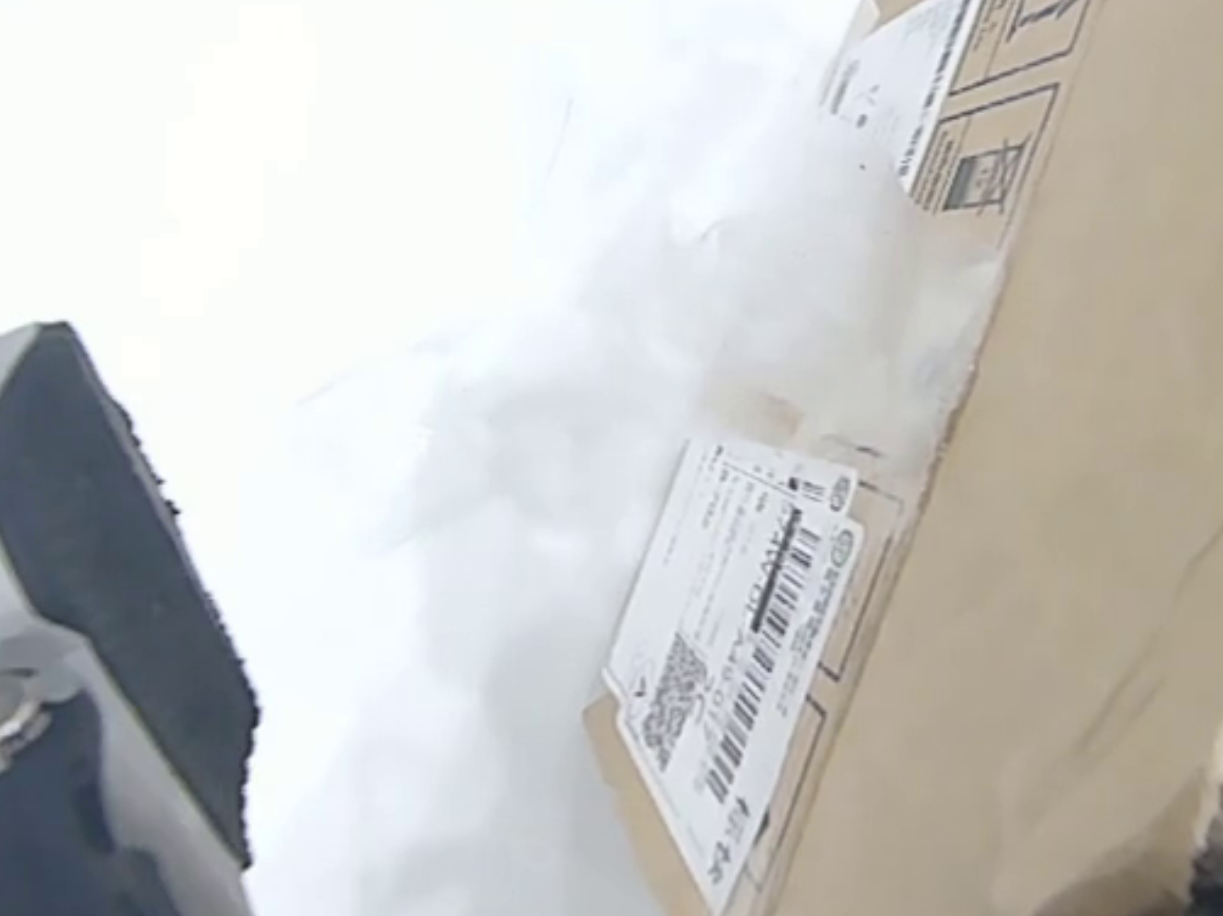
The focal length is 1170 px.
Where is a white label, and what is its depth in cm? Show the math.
Pixel: (751, 566)
Opposite edges: (661, 809), (788, 453)
Size in the image = sqrt((788 - 661)^2 + (809 - 453)^2) = 378 px
Real size: about 8.1 cm
Depth = focal length * real size / size in the image = 1170 * 8.1 / 378 = 25.1 cm
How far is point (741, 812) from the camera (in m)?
0.212
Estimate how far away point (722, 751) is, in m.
0.231
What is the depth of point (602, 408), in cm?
33.5
